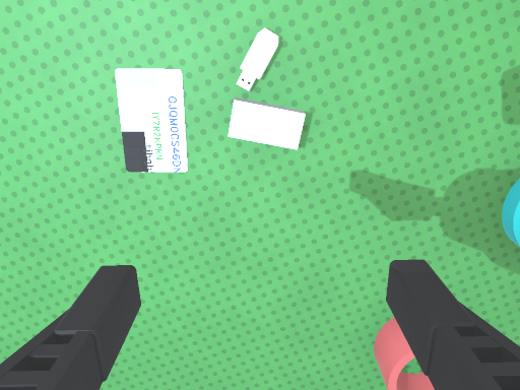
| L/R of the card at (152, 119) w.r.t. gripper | left |
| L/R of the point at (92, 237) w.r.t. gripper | left |
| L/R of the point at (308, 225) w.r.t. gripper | right |
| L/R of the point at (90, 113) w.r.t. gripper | left |
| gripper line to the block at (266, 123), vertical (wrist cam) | 0.7cm up |
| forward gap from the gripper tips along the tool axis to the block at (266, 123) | 21.6cm |
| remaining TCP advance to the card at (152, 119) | 23.3cm |
